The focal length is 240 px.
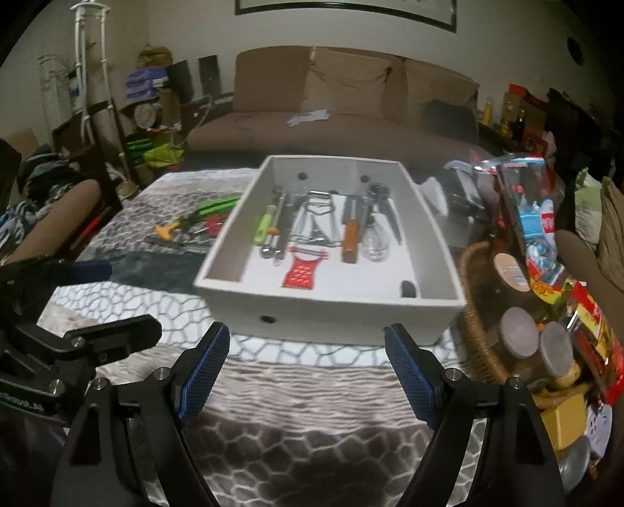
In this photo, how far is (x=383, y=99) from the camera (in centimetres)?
126.5

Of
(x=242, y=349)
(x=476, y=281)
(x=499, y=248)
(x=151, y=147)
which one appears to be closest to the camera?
(x=242, y=349)

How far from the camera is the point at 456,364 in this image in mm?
270

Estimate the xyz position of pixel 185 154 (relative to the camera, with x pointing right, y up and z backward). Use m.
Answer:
(-0.777, 0.617, -1.254)

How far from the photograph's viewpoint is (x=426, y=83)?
1.137m

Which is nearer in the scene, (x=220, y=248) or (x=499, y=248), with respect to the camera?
(x=220, y=248)

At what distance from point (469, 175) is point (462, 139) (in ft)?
3.555

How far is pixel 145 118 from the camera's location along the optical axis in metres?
1.325

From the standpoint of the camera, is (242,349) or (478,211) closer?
(242,349)

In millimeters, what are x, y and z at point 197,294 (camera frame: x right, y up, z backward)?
(-189, -67, -361)

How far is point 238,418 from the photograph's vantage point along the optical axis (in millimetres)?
229

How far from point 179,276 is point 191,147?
108.4 cm

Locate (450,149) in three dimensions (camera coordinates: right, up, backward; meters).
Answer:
(0.732, 0.551, -1.035)

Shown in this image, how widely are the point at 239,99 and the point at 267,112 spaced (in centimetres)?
29.1

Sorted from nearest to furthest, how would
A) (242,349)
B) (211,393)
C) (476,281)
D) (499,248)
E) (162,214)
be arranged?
(211,393) < (242,349) < (499,248) < (476,281) < (162,214)

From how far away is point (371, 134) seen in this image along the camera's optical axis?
1.048m

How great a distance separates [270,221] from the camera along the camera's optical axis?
48.0 cm

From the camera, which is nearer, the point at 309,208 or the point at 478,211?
the point at 478,211

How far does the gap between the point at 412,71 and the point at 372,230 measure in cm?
141.3

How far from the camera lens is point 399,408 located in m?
0.241

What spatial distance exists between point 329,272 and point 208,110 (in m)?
1.395

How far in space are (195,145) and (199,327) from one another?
1178 millimetres

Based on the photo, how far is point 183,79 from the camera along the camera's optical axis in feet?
4.517
